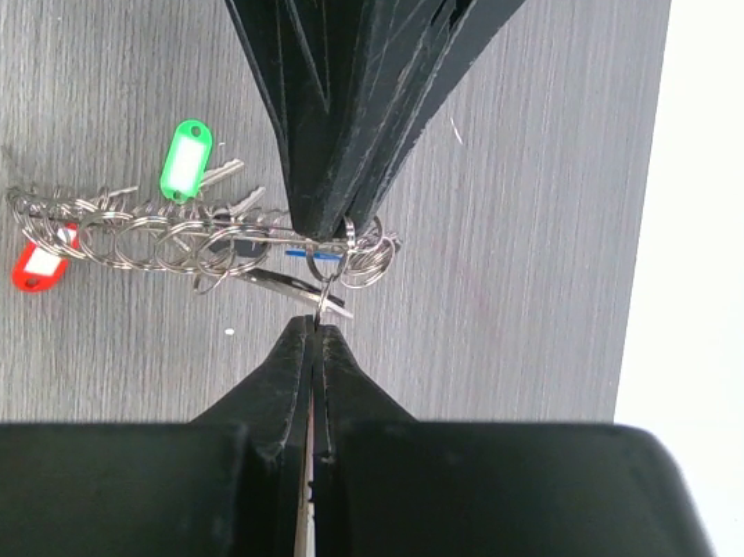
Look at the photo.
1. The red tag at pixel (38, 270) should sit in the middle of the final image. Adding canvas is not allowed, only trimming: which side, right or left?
Right
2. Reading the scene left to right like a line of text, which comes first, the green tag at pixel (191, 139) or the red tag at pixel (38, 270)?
The red tag
